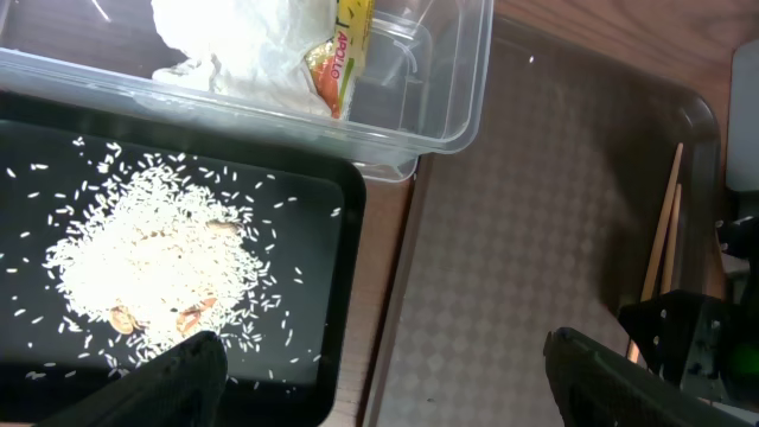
1. Project the fingertip-to-black tray @ 40,123 vector onto the approach axis: how long is it, in centimetres?
19.3
2. For the fingers to point straight at the black tray @ 40,123, how much horizontal and vertical travel is needed, in centimetres? Positive means right and up.
-23.6, 1.2
